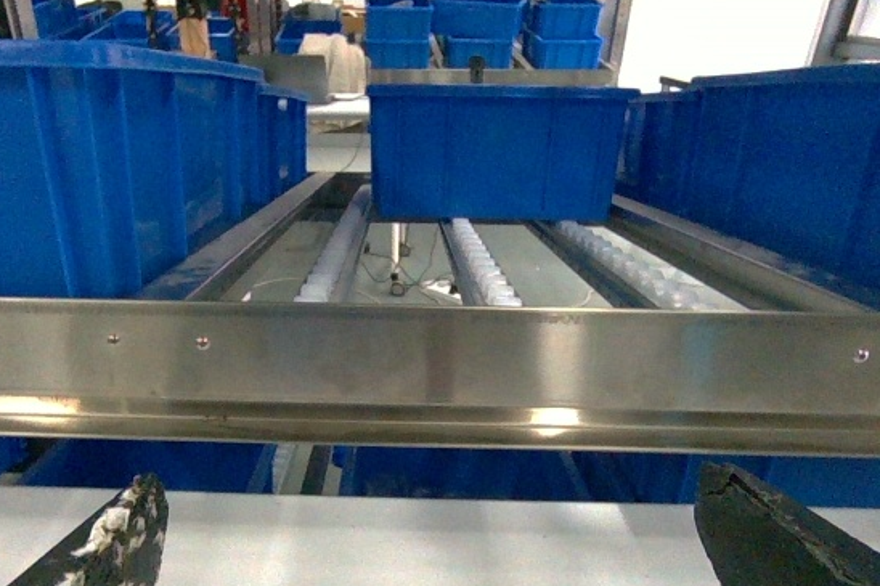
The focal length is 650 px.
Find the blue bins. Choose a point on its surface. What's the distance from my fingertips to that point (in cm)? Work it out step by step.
Where the fingertips would meet: pixel (436, 495), depth ≈ 10.0 cm
Blue bins: pixel (45, 166), depth ≈ 37.1 cm
Ahead = object depth − fingertip depth = 37.1 − 10.0 = 27.1 cm
Right of the fingertips ≈ -20.0 cm
Down from the fingertips ≈ -12.7 cm
Distance = √(ahead² + right² + down²) = √(27.1² + (-20.0)² + (-12.7)²) = 36.0 cm
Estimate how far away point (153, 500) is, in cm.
9.4
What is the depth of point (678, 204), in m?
0.825
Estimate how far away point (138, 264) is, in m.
0.428
